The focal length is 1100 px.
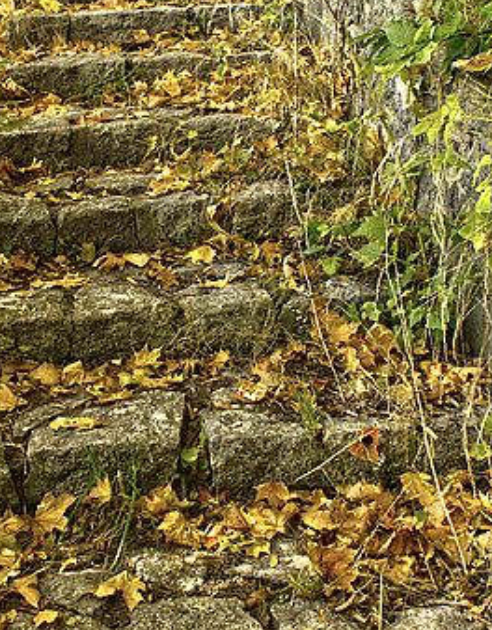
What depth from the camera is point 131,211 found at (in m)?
3.57

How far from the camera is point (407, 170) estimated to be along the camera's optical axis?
128 inches

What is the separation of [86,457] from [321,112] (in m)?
1.68

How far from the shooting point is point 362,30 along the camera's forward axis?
12.2ft

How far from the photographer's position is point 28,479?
2.80 metres

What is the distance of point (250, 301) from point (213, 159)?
79 centimetres

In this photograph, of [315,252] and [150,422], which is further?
[315,252]

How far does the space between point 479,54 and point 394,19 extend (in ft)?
1.82

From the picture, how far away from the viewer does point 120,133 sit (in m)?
3.92

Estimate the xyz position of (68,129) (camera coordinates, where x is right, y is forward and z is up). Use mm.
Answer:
(-632, 3892, 658)

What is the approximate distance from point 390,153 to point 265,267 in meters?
0.53

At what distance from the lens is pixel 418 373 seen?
10.2 feet

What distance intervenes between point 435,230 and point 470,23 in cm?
61

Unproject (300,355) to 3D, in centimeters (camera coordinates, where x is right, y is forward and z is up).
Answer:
(16, 323, -12)

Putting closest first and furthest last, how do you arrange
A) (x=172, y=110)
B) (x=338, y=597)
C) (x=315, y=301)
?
(x=338, y=597), (x=315, y=301), (x=172, y=110)

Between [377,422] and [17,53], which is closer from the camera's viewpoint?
[377,422]

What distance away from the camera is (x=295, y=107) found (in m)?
3.94

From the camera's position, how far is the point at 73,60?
432 cm

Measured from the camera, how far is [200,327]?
3.23m

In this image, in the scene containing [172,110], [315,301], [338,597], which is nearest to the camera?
[338,597]

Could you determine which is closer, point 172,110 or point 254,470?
point 254,470

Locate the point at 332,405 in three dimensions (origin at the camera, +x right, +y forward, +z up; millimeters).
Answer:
(237, 3029, -245)

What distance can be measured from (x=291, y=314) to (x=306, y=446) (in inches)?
20.7
